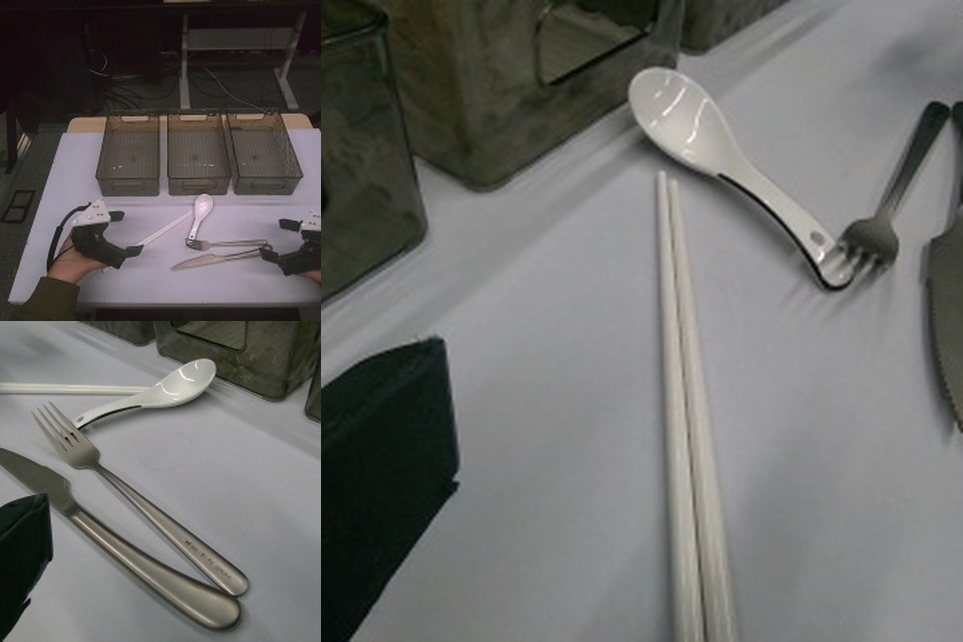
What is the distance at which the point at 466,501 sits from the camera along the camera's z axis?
6.30 inches

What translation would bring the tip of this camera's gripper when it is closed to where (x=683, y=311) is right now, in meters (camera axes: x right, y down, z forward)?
(-0.003, -0.011, 0.095)

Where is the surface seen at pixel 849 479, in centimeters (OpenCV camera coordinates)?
(6.2, 4.8, 16.9)

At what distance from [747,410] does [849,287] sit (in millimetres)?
74

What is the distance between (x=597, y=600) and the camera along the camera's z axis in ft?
0.477

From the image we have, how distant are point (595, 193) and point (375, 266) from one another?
9.0 centimetres

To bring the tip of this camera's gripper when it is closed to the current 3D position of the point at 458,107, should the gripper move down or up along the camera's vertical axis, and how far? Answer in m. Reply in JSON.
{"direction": "up", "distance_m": 0.083}

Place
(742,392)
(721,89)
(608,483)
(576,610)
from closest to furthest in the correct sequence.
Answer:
(576,610)
(608,483)
(742,392)
(721,89)

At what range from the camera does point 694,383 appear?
18.8 cm

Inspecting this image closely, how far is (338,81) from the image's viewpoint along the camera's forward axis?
0.161 meters

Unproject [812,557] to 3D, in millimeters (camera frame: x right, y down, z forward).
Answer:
(46, 64, 154)

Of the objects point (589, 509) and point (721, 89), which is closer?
point (589, 509)

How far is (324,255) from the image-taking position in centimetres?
18.5

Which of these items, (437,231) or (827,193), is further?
(827,193)

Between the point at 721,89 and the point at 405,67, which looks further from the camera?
the point at 721,89

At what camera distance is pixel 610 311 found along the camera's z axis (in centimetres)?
20.6

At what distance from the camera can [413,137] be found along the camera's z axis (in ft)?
0.789

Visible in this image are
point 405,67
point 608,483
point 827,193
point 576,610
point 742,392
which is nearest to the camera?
point 576,610

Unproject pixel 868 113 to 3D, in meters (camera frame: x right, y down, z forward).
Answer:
(0.125, -0.114, 0.310)

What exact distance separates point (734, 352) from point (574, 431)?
0.201 ft

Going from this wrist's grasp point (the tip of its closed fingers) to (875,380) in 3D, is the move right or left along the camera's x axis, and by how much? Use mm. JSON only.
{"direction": "right", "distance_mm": 62}

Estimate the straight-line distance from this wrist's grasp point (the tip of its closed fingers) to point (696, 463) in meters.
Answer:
0.068

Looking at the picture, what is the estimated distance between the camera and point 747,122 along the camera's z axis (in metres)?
0.294

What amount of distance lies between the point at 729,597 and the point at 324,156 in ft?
0.532

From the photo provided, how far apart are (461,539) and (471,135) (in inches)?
5.61

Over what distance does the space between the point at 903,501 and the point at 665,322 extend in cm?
9.5

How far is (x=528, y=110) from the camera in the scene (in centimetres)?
23.3
